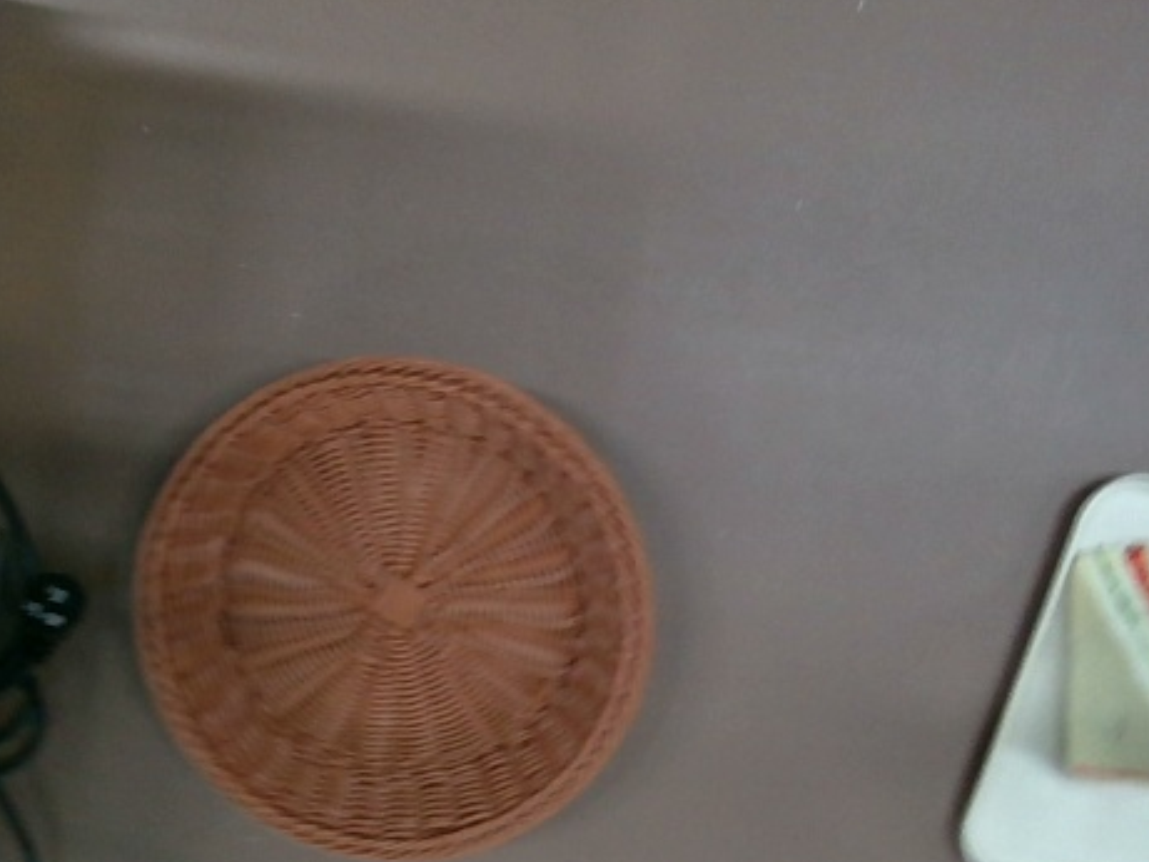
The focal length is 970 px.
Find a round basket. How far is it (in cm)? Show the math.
Location: (395, 589)
Opposite edges: (138, 609), (651, 609)
Size in pixels = 651 - 138 = 513 px
Real size ≈ 29.2 cm
Distance from the camera = focal length * real size / size in pixels = 970 * 29.2 / 513 = 55.2 cm
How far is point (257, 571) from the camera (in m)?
0.574
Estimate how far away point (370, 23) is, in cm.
55.0
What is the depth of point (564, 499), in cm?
55.1
